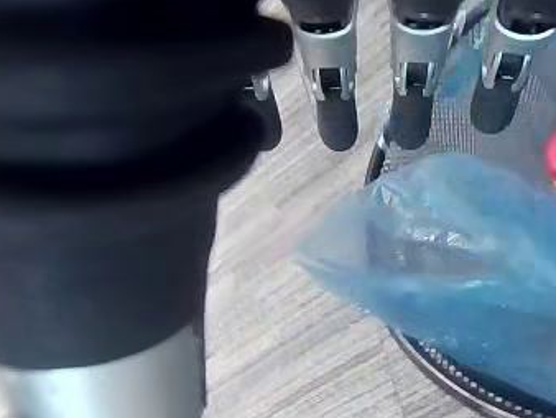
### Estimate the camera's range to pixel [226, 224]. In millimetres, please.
About 798 mm.

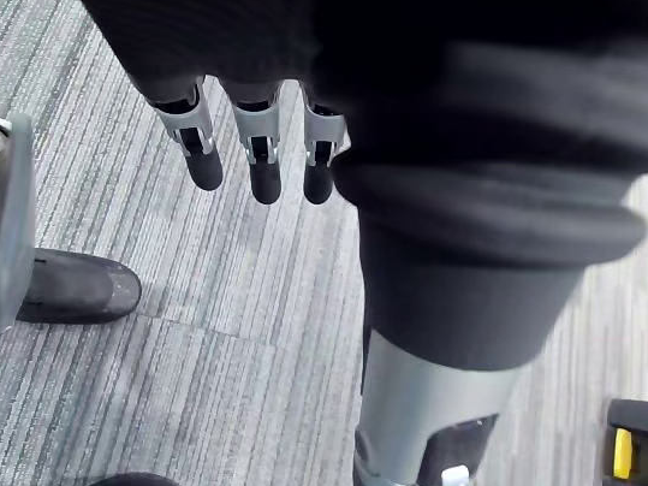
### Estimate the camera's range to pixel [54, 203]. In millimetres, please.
About 441 mm.

